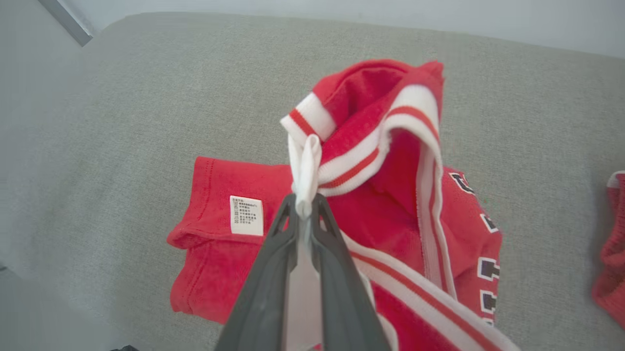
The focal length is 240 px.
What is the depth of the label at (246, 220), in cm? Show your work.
True size ≈ 3.0 cm
Endpoints: (246, 198), (246, 234)
Apparent size = 234 − 198 = 36 px
Distance from the camera = focal length × true size ÷ apparent size = 240 × 3.0 ÷ 36 = 20.0 cm
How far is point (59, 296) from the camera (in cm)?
23.3
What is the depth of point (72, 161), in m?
0.286
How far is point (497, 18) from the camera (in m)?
0.405
